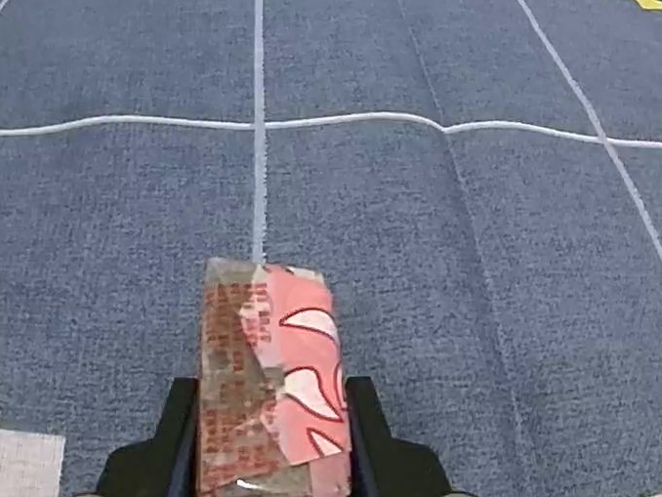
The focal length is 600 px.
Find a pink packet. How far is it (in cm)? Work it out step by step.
Position in the image: (271, 383)
Edge pixels: (199, 404), (347, 408)
Size in the image = √((347 - 199)² + (408 - 404)²) = 148 px
True size ≈ 2.5 cm
Distance from the camera = focal length × true size / size in the image = 600 × 2.5 / 148 = 10.1 cm
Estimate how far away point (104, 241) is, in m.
0.16
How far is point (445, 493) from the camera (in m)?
0.08
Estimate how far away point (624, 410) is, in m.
0.12
